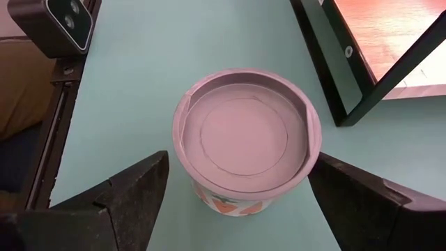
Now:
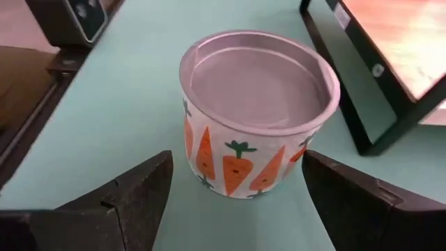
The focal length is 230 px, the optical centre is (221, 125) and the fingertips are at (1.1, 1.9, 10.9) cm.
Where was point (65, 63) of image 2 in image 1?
[65, 74]
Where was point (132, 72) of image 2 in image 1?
[128, 73]
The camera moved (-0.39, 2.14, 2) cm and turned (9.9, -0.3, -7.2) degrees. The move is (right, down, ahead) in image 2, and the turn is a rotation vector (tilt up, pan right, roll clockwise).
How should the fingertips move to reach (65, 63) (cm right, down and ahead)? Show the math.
Same point in image 1: (65, 74)
Lens distortion: small
Corrected for the turn = (65, 74) rotated by (-9.9, 0.3, 7.2) degrees = (76, 96)
Disparity in y = 96 - 63 = 33 px
Pixels from centre = 96 - 125 = -29 px
Depth = (focal length * move down - pixels from centre * move ahead) / disparity = (230 * 2.14 - (-29) * 2) / 33 = (492.2 - (-58)) / 33 = 550.2 / 33 = 16.7 cm
Right of the camera ~ -11.5 cm
Down from the camera ~ -4.5 cm
Offset = (right, down, depth) - fingertips = (-11.5, -4.5, 16.7) - (1.1, 1.9, 10.9) = (-12.6, -6.4, 5.8) cm
Would the fingertips close on that exact spot? no
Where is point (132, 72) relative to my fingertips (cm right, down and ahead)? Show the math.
Same point in image 1: (128, 73)
Lens distortion: small
Corrected for the turn = (128, 73) rotated by (-9.9, 0.3, 7.2) degrees = (137, 103)
Disparity in y = 103 - 72 = 31 px
Pixels from centre = 103 - 125 = -22 px
Depth = (focal length * move down - pixels from centre * move ahead) / disparity = (230 * 2.14 - (-22) * 2) / 31 = (492.2 - (-44)) / 31 = 536.2 / 31 = 17.3 cm
Right of the camera = (x - centre x) * depth / focal length = (132 - 221) * 17.3 / 230 = -6.7 cm
Down from the camera = (y - centre y) * depth / focal length = (72 - 125) * 17.3 / 230 = -4.0 cm
Offset = (right, down, depth) - fingertips = (-6.7, -4.0, 17.3) - (1.1, 1.9, 10.9) = (-7.8, -5.9, 6.4) cm
Would the fingertips close on that exact spot? no
